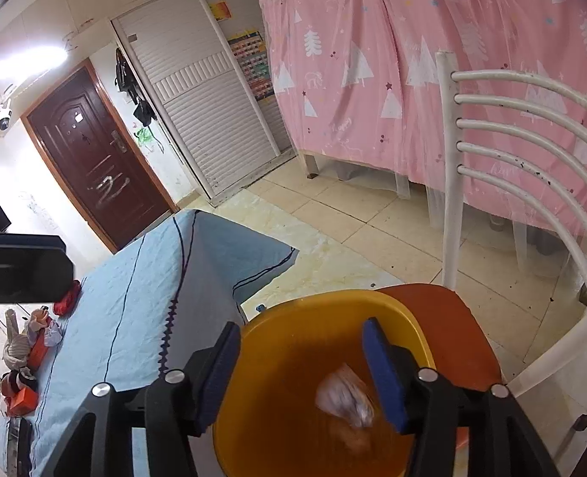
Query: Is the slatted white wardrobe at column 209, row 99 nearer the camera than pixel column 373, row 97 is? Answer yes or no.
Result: no
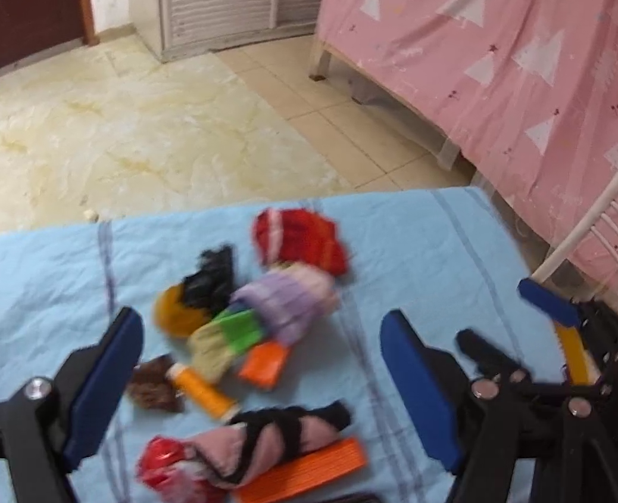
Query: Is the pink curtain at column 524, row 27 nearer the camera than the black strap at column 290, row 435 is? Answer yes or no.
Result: no
